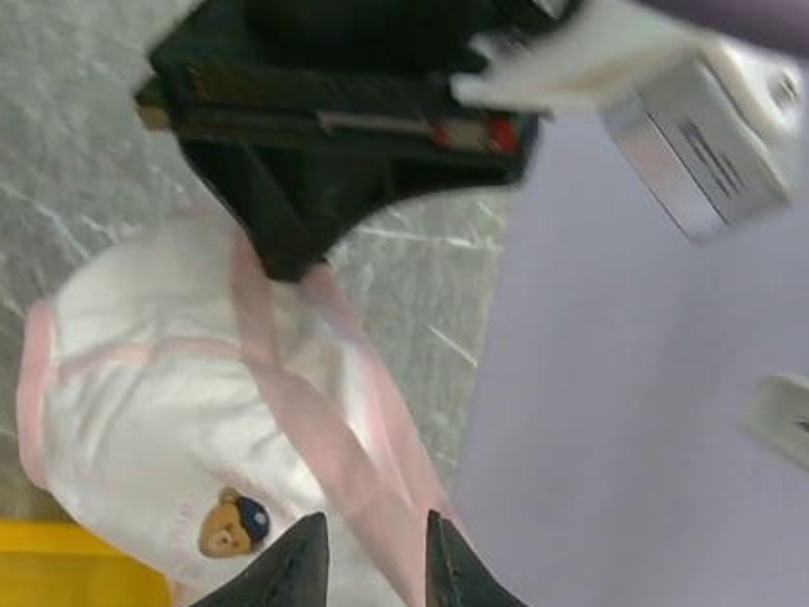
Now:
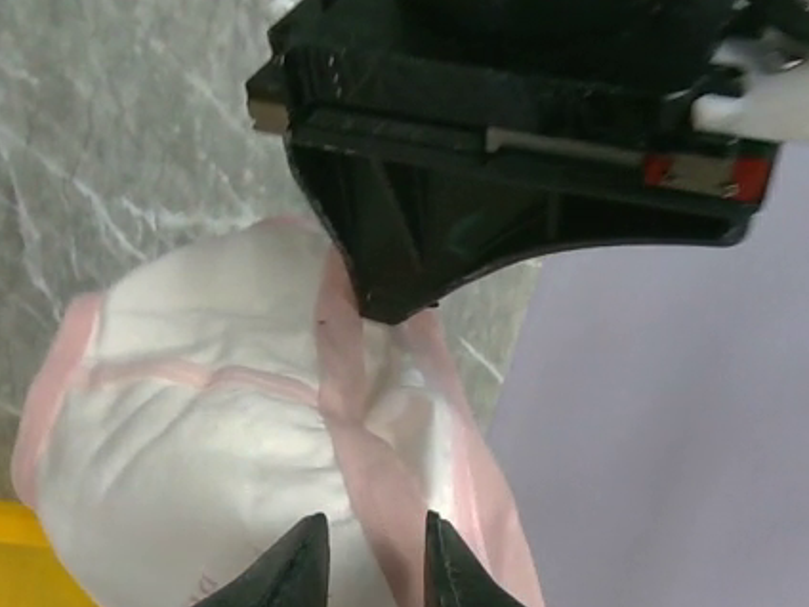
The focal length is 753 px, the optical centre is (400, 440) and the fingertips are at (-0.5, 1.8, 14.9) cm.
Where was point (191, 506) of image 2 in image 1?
[158, 454]
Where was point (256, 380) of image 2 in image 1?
[188, 346]
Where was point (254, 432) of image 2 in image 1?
[192, 386]
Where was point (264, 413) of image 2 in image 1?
[197, 370]
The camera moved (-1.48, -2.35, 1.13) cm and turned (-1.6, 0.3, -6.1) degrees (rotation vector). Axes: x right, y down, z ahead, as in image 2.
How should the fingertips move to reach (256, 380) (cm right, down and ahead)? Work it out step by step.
Match in image 1: (188, 346)
Lens distortion: small
Without the rotation = (188, 346) rotated by (1.6, -0.3, 6.1) degrees = (195, 302)
Disparity in y = 302 - 380 = -78 px
Pixels from centre = 302 - 440 = -138 px
Depth = (focal length * move down - pixels from centre * move ahead) / disparity = (753 * (-2.35) - (-138) * 1.13) / (-78) = (-1769.55 - (-155.94)) / (-78) = -1613.61 / (-78) = 20.7 cm
Right of the camera = (x - centre x) * depth / focal length = (256 - 400) * 20.7 / 753 = -4.0 cm
Down from the camera = (y - centre y) * depth / focal length = (380 - 440) * 20.7 / 753 = -1.6 cm
Offset = (right, down, depth) - fingertips = (-4.0, -1.6, 20.7) - (-0.5, 1.8, 14.9) = (-3.5, -3.4, 5.8) cm
Would closing now pinch that exact spot? no
